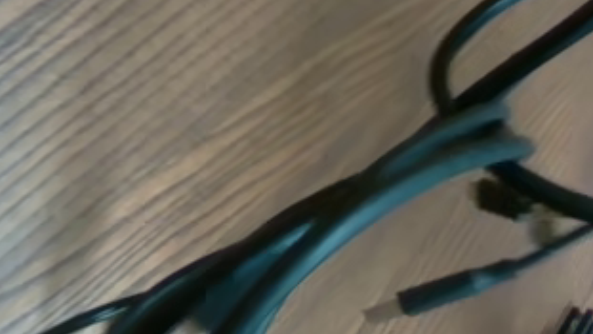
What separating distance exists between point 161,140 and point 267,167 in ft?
0.242

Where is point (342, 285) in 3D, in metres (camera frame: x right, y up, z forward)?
(0.028, -0.076, 0.403)

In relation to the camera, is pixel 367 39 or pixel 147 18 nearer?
pixel 147 18

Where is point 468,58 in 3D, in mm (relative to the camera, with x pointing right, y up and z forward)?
(130, 83, 508)

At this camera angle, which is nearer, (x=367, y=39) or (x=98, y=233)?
(x=98, y=233)

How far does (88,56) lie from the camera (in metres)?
0.280

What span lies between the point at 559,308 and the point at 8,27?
56.2 centimetres

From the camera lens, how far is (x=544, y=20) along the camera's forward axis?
601mm

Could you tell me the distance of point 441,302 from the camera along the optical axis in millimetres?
483

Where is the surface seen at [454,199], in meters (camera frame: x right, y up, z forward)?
(0.119, -0.026, 0.500)

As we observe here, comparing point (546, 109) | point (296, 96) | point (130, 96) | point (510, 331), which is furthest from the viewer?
point (546, 109)

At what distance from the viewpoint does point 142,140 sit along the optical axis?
29.9 centimetres

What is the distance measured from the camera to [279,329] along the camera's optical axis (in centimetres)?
36.2

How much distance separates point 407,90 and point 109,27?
0.779 ft

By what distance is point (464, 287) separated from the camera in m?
0.508

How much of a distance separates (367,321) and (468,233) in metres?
0.136

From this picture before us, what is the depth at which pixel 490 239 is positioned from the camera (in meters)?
0.538

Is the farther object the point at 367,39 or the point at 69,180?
the point at 367,39

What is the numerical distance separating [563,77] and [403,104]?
0.858 ft

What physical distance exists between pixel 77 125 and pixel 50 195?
0.114ft

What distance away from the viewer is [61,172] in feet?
0.881

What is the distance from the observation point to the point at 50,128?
265 millimetres

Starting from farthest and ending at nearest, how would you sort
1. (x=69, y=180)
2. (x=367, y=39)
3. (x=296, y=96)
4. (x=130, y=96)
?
(x=367, y=39) > (x=296, y=96) > (x=130, y=96) > (x=69, y=180)
